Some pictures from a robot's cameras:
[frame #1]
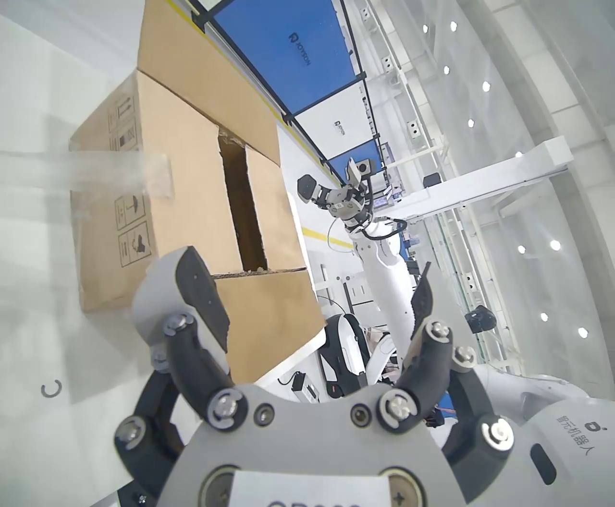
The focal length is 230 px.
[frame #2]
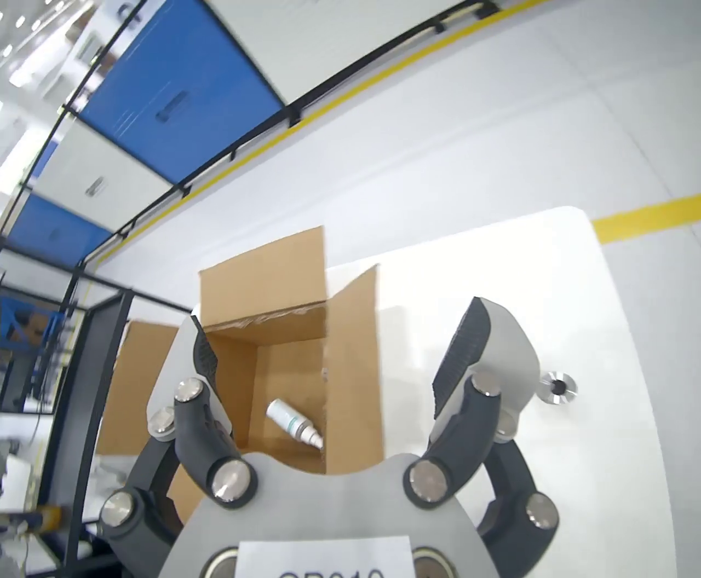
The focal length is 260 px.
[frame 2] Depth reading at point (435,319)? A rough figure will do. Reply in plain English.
Point (435,319) is at a depth of 18 in.

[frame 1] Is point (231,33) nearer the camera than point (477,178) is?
yep

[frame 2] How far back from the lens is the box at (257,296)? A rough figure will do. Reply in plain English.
From the look of it, the box at (257,296) is 17 in from the camera.

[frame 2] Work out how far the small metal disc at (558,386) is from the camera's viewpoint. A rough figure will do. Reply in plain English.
The range from the camera to the small metal disc at (558,386) is 12 in.

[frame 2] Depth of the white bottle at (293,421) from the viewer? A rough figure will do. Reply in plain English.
In camera coordinates, the white bottle at (293,421) has a depth of 19 in.

